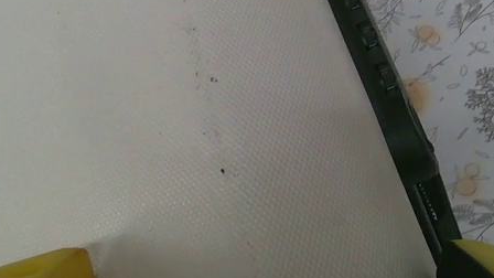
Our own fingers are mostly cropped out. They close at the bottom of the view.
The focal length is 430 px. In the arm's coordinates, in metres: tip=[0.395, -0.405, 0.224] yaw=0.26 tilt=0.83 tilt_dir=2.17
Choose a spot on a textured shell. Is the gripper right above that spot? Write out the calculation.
Textured shell: pixel (178, 119)
Going straight down, the gripper lands at: (266, 266)
Gap right in the image ~ -0.018 m
Gap up in the image ~ 0.033 m
Image right, in the arm's axes = (cos(yaw), sin(yaw)) = (cos(0.26), sin(0.26)) = (0.966, 0.257)
Image up, in the arm's axes = (-sin(yaw), cos(yaw)) = (-0.257, 0.966)
Move = gap right * image right + gap up * image up = -0.018 * (0.966, 0.257) + 0.033 * (-0.257, 0.966) = (-0.026, 0.027) m
Target = tip + move = (0.395, -0.405) + (-0.026, 0.027) = (0.369, -0.378) m
Distance to move = sqrt((-0.026)**2 + 0.027**2) = 0.037 m
Lined up (within 0.02 m)? 0.037 >= 0.02, so no
